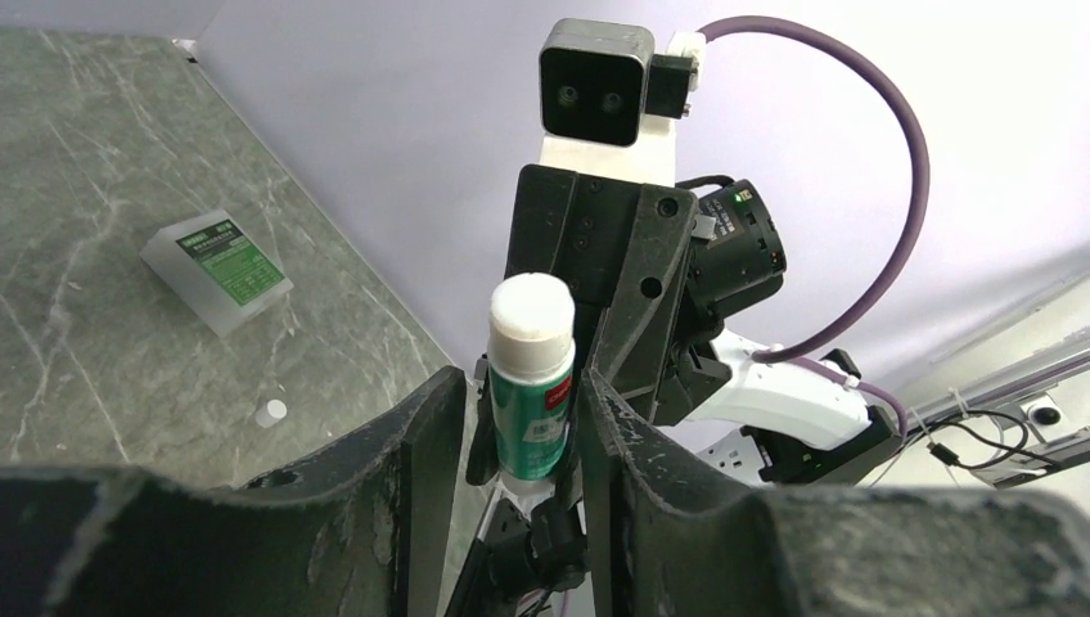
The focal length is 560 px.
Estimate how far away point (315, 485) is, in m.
0.072
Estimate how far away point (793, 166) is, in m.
0.700
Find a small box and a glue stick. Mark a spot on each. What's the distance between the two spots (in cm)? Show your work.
Small box: pixel (202, 253), depth ≈ 51.1 cm
Glue stick: pixel (531, 315), depth ≈ 11.1 cm
Gap in the image plane ≈ 31.9 cm
Depth gap = 51.1 - 11.1 = 40.0 cm
Distance = sqrt(gap in the image plane^2 + depth gap^2) = sqrt(31.9^2 + 40.0^2) = 51.2 cm
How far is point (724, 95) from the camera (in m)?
0.676
